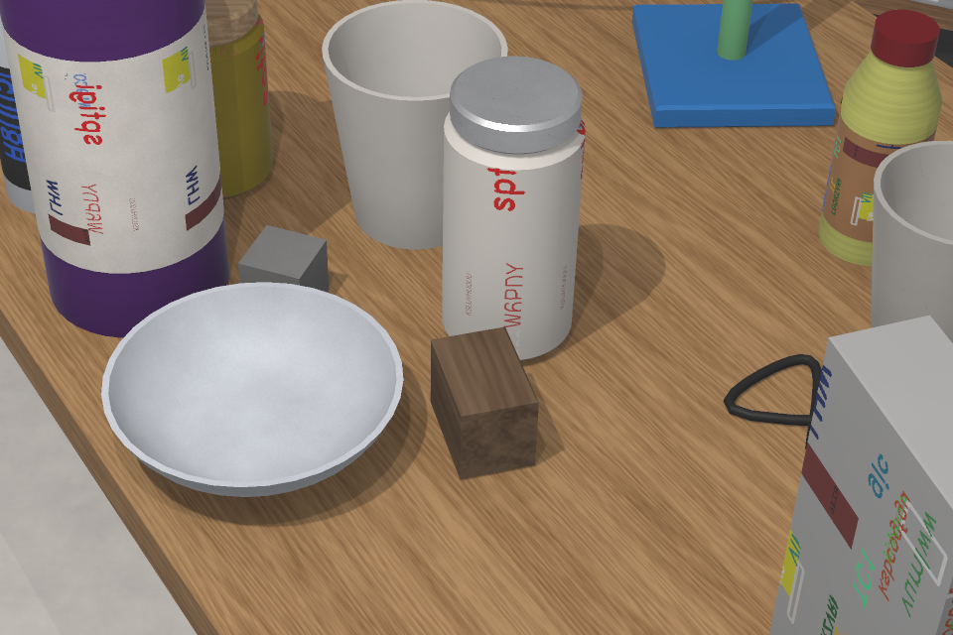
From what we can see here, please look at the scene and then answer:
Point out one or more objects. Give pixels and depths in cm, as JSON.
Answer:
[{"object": "bowl", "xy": [252, 388], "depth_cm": 82.5}, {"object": "block", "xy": [483, 402], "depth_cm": 76.8}]

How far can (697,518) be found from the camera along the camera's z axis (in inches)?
30.53

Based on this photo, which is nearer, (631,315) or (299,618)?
(299,618)

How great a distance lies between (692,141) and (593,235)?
0.103m

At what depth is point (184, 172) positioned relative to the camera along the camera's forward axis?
81.0cm

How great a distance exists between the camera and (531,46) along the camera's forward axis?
1.056 metres

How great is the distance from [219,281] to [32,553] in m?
1.070

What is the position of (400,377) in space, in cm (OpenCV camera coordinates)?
(-3.3, 2.6, 79.0)

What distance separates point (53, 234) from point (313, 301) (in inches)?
4.86

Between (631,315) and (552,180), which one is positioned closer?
(552,180)

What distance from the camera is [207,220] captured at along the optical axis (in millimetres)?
841

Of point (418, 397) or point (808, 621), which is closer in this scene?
point (808, 621)

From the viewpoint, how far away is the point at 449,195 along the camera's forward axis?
0.800m

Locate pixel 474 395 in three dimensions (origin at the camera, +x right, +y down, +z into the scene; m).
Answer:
(-0.001, 0.033, 0.771)

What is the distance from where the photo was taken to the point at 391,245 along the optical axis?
91.1cm

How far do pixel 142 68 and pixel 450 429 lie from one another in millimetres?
204

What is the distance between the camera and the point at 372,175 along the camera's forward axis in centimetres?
87.9

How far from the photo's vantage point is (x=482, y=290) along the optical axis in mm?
815
